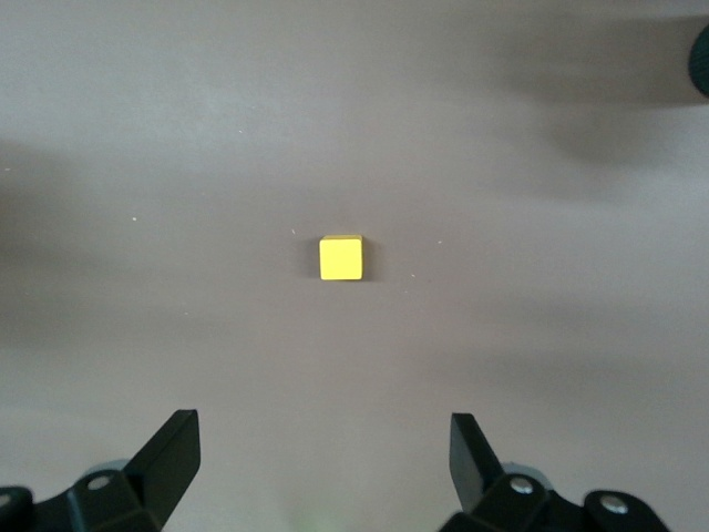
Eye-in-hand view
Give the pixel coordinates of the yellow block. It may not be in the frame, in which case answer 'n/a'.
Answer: (x=341, y=257)
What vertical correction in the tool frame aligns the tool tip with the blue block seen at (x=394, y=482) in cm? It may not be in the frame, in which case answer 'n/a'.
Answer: n/a
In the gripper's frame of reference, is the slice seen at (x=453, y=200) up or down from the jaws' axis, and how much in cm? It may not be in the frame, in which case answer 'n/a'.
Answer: n/a
